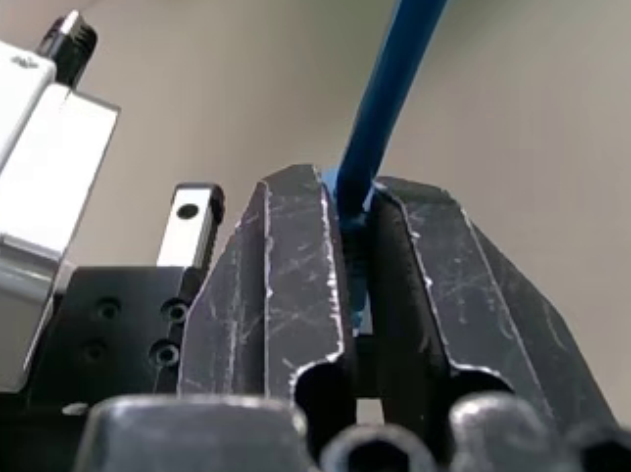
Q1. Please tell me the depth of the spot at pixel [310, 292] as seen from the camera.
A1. 2.8in

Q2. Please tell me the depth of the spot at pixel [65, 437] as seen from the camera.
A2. 6.0in

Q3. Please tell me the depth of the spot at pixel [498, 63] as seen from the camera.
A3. 8.7in

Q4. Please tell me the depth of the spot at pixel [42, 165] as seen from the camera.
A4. 4.8in

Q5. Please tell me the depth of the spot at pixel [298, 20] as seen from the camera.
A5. 12.0in

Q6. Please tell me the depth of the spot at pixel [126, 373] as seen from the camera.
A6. 5.9in

